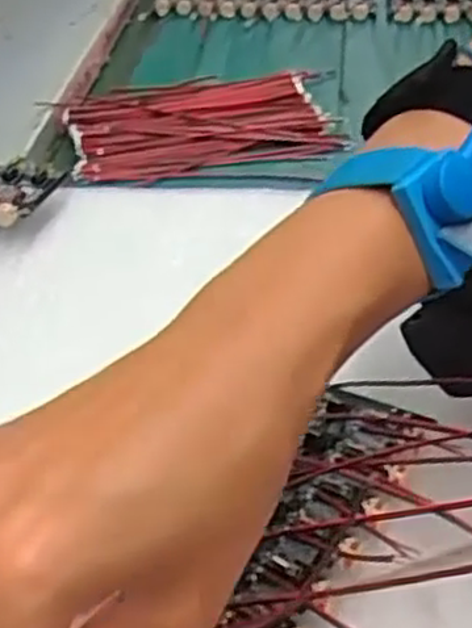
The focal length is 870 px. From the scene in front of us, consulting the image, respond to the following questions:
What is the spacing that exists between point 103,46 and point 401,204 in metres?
0.386

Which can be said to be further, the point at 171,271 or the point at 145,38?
the point at 145,38

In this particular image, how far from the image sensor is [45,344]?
1.114ft

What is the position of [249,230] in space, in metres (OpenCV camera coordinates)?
(0.006, -0.037, 0.388)

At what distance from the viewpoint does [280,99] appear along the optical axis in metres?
0.488

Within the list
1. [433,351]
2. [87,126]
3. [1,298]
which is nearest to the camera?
[433,351]

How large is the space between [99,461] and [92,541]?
0.67 inches

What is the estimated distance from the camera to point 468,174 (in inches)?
8.68

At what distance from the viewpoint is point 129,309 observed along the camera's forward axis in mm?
354

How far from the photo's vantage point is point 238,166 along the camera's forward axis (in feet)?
1.488

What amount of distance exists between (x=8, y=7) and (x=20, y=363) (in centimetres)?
36.7

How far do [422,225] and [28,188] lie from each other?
0.772ft

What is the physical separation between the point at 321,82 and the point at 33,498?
0.397 metres

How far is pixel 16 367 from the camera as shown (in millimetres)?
332

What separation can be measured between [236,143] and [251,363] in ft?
0.942

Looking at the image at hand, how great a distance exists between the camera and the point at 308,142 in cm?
46.6

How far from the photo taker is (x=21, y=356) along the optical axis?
336mm

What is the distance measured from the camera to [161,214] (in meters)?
0.403

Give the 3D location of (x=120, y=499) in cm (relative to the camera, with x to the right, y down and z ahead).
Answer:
(-2.4, 3.7, 18.1)

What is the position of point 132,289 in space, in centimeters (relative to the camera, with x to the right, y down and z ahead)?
(-4.3, -1.0, 36.4)

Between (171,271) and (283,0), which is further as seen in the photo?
(283,0)

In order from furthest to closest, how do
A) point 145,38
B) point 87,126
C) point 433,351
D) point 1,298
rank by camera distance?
point 145,38, point 87,126, point 1,298, point 433,351
